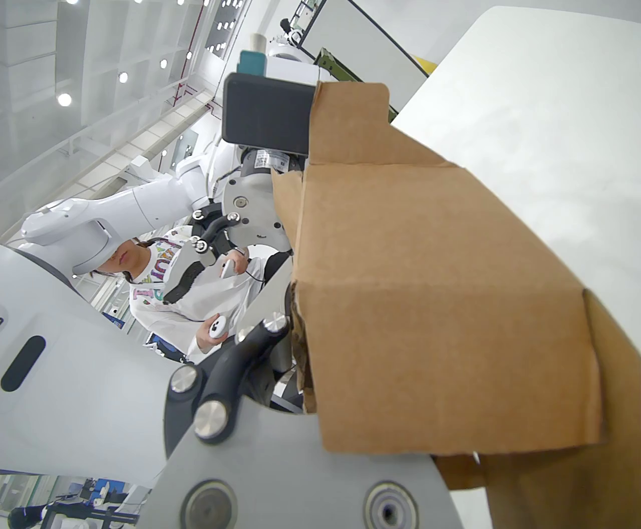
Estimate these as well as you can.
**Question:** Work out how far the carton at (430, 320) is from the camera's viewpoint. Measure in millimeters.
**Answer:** 60

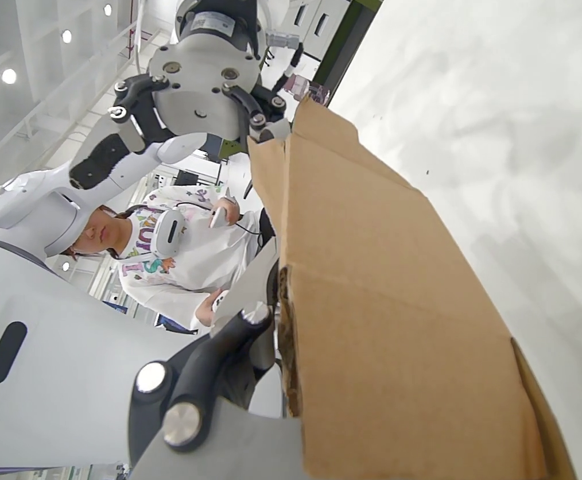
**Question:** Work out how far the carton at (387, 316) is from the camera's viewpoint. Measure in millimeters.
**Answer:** 73

